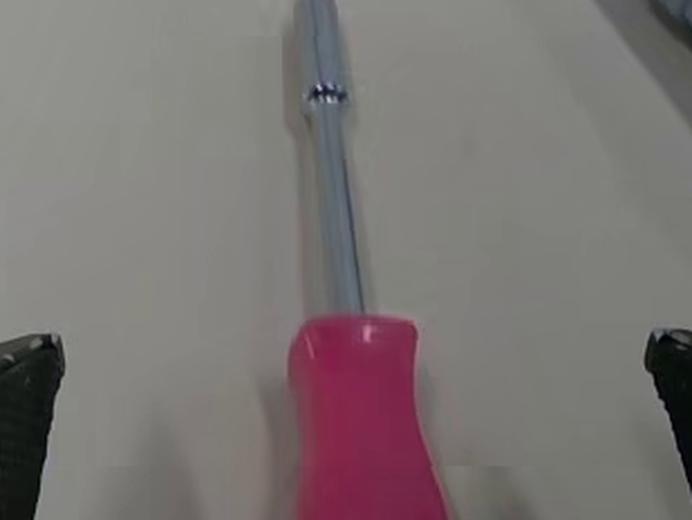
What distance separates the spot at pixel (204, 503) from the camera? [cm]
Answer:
12.1 centimeters.
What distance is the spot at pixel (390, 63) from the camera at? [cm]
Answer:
18.4 centimeters or so.
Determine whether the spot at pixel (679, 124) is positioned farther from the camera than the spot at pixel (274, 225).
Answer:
yes
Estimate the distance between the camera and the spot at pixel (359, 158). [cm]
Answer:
16.7 centimeters or so.
